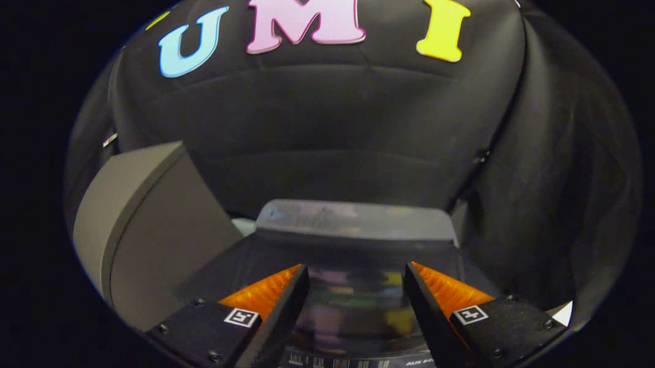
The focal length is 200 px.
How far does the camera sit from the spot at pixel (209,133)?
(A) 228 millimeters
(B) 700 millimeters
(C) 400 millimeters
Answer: (B) 700 millimeters
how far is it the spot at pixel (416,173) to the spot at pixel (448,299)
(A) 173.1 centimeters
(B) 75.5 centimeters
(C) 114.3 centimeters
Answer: (B) 75.5 centimeters
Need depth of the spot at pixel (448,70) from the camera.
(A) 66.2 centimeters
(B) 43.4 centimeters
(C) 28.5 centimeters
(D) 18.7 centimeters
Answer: (B) 43.4 centimeters
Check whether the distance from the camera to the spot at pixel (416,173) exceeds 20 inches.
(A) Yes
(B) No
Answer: (A) Yes
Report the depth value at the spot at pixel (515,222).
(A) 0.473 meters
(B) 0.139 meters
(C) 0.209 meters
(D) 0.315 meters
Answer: (A) 0.473 meters
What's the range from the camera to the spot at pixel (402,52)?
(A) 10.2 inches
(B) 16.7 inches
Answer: (B) 16.7 inches
